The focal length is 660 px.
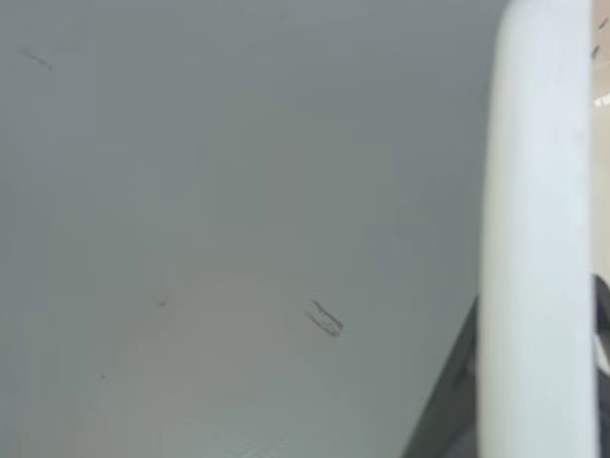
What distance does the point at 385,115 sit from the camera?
356 mm

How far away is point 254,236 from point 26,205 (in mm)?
115

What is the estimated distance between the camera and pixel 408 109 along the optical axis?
354 mm

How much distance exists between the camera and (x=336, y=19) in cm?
37.6

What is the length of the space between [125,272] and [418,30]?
0.657 ft

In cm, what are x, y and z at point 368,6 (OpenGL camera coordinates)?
(3.5, 12.4, -37.3)

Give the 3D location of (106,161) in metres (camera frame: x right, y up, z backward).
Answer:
(-0.099, 0.035, -0.389)

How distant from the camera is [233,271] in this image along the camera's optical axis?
14.26 inches

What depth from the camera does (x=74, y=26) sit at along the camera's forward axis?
39.0cm

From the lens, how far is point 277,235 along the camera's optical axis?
1.183ft

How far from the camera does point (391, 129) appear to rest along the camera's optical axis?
1.159ft

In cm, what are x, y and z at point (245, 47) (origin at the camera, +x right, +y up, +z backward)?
(-3.0, 9.8, -38.5)

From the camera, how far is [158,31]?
0.389 metres

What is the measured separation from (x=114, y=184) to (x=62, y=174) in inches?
0.98

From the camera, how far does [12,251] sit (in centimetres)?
38.8
